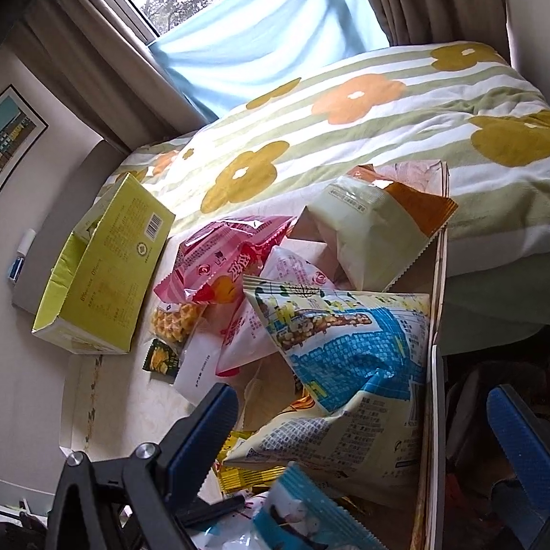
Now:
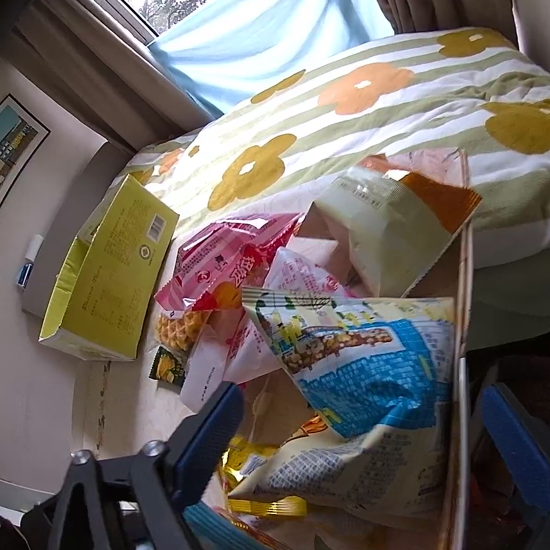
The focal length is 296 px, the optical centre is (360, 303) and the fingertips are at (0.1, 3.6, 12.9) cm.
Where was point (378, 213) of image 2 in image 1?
[364, 217]
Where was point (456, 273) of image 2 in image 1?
[431, 272]
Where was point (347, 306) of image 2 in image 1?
[333, 296]
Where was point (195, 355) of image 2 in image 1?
[190, 346]
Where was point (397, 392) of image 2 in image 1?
[374, 364]
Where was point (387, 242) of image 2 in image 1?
[371, 243]
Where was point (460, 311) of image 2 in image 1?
[434, 304]
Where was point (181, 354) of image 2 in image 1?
[176, 345]
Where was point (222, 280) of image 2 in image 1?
[220, 274]
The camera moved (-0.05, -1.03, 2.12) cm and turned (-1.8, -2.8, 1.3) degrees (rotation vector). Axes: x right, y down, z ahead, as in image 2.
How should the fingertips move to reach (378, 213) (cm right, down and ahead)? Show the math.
In image 1: (364, 217)
Lens distortion: small
Without the rotation = (364, 217) rotated by (1.8, 2.8, -1.3) degrees = (377, 206)
Parallax in y = 206 − 213 = -7 px, too small to triangulate
Depth by eye ≈ 16.9 cm
Right of the camera ≈ 1.1 cm
Down from the camera ≈ -5.3 cm
From the fingertips = (right, down, depth) − fingertips = (1.1, -5.3, 16.9) − (0.1, 3.6, 12.9) = (1.0, -8.9, 4.0) cm
Would closing now pinch that exact spot? no
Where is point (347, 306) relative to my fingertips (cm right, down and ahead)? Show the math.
In image 1: (333, 296)
Lens distortion: small
Without the rotation = (333, 296) rotated by (1.8, 2.8, -1.3) degrees = (347, 287)
Parallax in y = 287 − 306 = -19 px
Pixels from centre = 287 − 303 = -16 px
Depth = (focal length × move down − pixels from centre × move ahead) ÷ parallax = (296 × (-1.03) − (-16) × 2.12) ÷ (-19) = (-304.88 − (-33.92)) ÷ (-19) = -270.96 ÷ (-19) = 14.3 cm
Right of the camera = (x − centre x) × depth ÷ focal length = (347 − 360) × 14.3 ÷ 296 = -0.6 cm
Down from the camera = (y − centre y) × depth ÷ focal length = (306 − 303) × 14.3 ÷ 296 = 0.1 cm
From the fingertips = (right, down, depth) − fingertips = (-0.6, 0.1, 14.3) − (0.1, 3.6, 12.9) = (-0.7, -3.5, 1.4) cm
Would closing now pinch that exact spot? no
